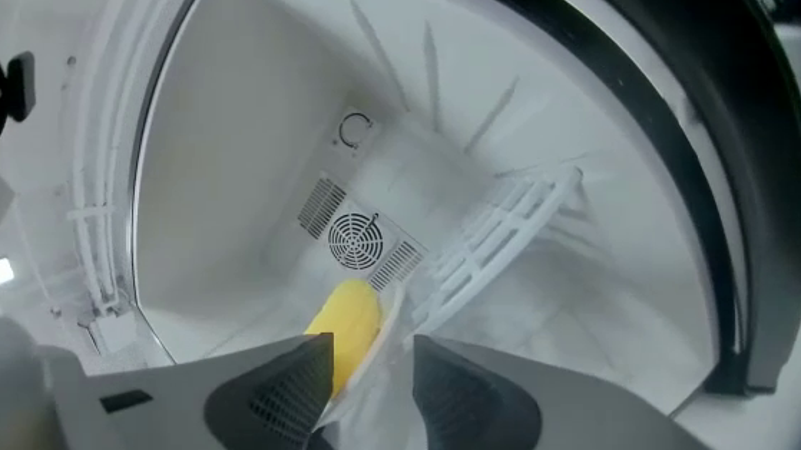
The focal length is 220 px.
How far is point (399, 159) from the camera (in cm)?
26.1
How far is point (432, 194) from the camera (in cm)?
25.8
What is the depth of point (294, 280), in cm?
34.5
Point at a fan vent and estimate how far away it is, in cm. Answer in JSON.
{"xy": [351, 238], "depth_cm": 29.2}
